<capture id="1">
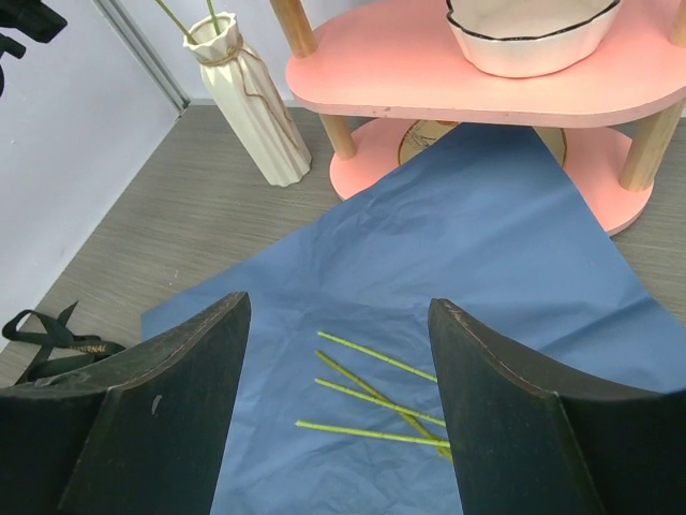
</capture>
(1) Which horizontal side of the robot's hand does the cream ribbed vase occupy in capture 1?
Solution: left
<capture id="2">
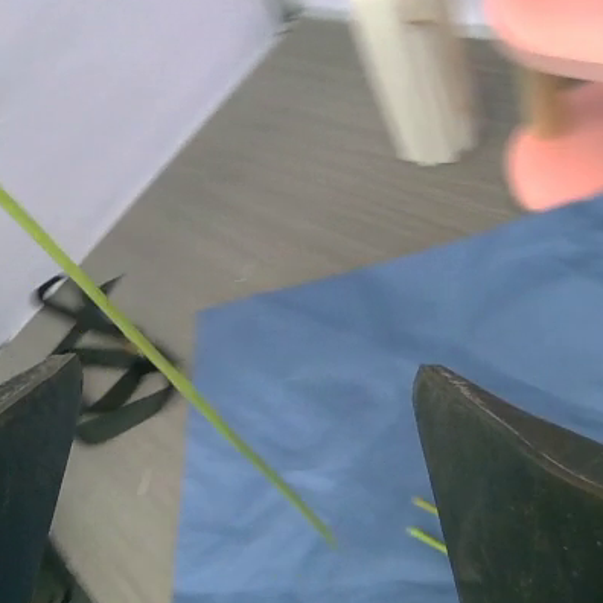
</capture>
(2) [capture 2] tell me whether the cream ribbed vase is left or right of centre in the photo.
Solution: right
